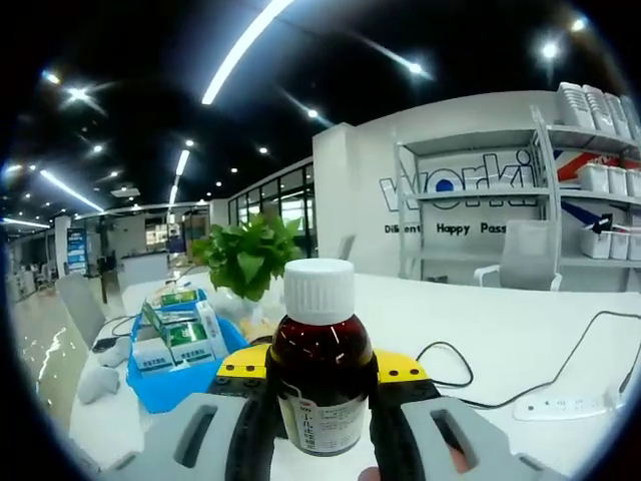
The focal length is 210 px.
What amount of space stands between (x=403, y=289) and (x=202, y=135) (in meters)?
3.91

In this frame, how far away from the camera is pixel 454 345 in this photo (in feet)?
1.15

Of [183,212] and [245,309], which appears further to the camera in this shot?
[183,212]

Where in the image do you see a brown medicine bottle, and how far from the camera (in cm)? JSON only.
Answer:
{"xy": [321, 366], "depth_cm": 7.2}

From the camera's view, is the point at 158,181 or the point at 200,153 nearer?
the point at 200,153

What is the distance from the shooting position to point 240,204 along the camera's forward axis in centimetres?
623.4

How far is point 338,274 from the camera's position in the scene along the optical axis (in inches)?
3.10

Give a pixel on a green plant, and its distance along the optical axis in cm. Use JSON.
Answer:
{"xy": [245, 256], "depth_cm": 52.1}

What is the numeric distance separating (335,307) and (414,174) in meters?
2.63

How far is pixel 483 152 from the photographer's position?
1.69 metres

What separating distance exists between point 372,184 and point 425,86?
1.58 meters

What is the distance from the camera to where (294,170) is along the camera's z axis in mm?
4731

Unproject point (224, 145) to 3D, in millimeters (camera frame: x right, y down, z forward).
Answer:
(-2059, -2000, 3469)

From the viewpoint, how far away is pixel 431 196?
1.74m

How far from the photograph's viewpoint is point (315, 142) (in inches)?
126.84

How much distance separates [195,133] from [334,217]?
9.366 ft

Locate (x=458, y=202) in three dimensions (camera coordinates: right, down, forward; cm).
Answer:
(143.7, -49.4, 201.6)

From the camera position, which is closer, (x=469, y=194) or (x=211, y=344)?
(x=211, y=344)

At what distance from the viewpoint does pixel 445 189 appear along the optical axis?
6.883ft

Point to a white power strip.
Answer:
(561, 406)
